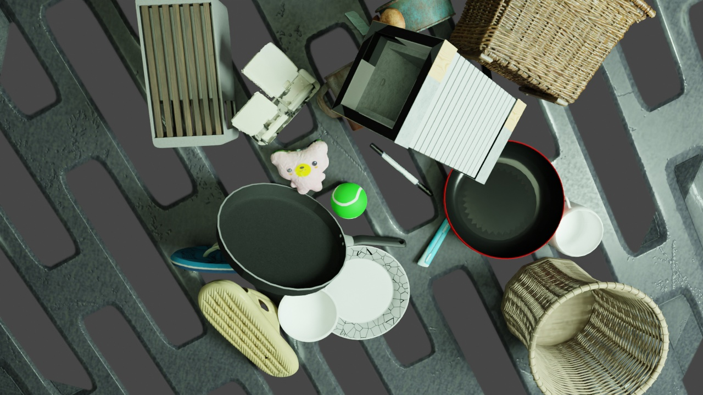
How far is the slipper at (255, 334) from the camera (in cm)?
94.0
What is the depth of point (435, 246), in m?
0.944
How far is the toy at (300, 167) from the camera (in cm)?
89.7
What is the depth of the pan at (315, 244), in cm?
87.4
